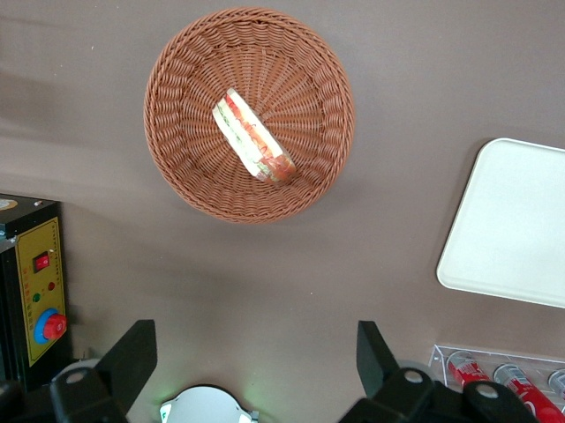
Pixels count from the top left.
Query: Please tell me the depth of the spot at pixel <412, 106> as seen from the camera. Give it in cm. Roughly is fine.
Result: about 52 centimeters
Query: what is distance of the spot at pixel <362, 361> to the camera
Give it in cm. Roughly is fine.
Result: about 14 centimeters
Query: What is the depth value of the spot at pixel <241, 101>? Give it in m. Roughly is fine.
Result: about 0.47 meters
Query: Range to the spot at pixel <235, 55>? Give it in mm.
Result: about 491 millimeters
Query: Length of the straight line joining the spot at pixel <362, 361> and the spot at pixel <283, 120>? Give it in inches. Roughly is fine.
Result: about 17 inches
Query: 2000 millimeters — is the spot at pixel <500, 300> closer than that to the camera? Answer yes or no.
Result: yes
